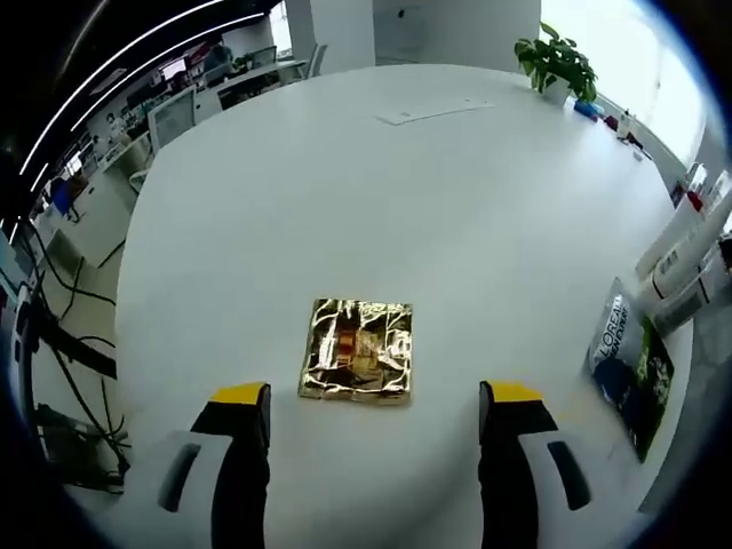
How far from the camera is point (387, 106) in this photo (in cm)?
36.1

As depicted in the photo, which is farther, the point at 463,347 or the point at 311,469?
the point at 463,347

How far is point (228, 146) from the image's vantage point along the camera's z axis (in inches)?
12.99

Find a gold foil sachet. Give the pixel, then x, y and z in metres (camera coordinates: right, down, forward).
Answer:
(357, 364), at (-0.008, 0.052, 0.132)

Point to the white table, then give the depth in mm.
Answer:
[343,195], 217 mm

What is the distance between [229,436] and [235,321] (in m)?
0.109

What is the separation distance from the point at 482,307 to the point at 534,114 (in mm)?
583

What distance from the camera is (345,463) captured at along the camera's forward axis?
0.333 ft

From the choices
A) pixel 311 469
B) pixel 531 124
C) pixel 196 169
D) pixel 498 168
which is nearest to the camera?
pixel 311 469

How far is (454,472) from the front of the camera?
0.093 meters

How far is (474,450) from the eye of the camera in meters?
0.099

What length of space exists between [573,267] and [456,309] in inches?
5.04

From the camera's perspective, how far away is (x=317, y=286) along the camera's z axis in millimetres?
164

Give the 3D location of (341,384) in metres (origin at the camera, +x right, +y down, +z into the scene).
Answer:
(-0.017, 0.063, 0.126)

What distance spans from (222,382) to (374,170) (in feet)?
0.768

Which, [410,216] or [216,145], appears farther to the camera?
[216,145]

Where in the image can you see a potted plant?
[557, 63]

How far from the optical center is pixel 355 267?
171mm

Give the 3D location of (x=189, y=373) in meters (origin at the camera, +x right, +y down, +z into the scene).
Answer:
(-0.133, 0.073, 0.130)

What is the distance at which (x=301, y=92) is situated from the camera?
0.500 meters
